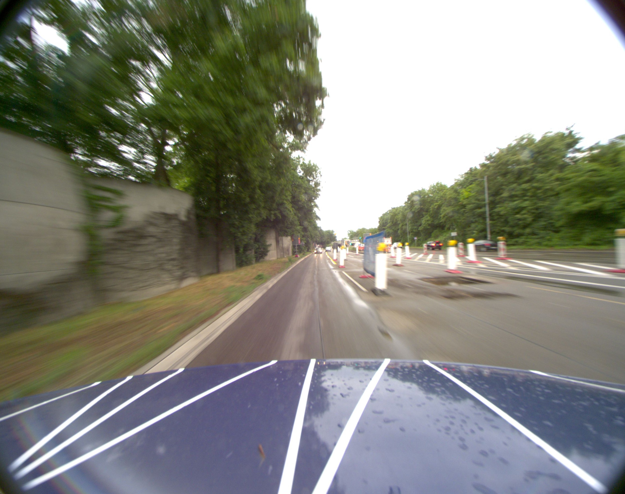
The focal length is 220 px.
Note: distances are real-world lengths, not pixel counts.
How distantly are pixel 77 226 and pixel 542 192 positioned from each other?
3863cm

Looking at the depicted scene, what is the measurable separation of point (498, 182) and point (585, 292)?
2937cm

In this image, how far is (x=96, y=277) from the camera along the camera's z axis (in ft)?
22.5

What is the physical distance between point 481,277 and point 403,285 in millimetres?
3858

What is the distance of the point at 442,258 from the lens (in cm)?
2037

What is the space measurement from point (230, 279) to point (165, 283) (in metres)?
2.97

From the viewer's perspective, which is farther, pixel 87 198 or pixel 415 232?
pixel 415 232

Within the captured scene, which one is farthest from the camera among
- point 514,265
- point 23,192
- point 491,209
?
point 491,209

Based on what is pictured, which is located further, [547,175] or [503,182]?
[503,182]

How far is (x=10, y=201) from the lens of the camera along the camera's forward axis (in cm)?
456

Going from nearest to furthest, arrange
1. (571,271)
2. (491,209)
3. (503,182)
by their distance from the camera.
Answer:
(571,271)
(503,182)
(491,209)

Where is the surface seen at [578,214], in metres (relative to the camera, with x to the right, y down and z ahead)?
(26.31, -3.46, 21.77)

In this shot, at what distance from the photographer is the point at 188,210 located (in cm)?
1022

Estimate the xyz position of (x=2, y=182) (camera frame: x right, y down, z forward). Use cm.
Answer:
(-633, -135, 446)

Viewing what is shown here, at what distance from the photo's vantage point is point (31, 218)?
4869 mm

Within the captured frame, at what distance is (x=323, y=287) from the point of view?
8998mm

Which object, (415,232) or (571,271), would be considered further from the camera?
(415,232)

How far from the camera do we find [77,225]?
599 cm

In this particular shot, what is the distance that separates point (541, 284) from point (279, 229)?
24294 millimetres

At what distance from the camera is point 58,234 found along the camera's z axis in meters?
5.42

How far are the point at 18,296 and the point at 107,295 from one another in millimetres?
3096

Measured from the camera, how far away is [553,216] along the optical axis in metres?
23.0

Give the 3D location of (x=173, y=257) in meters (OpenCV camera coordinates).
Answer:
(-5.79, 0.36, 9.05)
